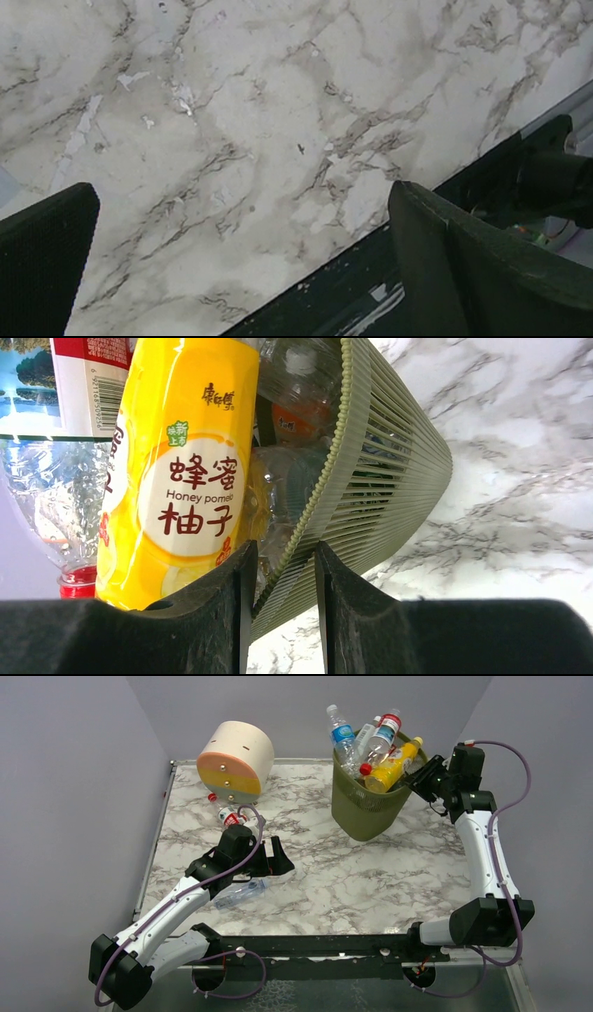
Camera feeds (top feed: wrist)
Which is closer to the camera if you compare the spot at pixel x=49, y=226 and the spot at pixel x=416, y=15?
The spot at pixel x=49, y=226.
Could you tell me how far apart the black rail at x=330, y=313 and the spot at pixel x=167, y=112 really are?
20.8 centimeters.
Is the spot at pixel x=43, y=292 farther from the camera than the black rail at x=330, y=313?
No.
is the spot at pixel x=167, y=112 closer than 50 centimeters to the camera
Yes.
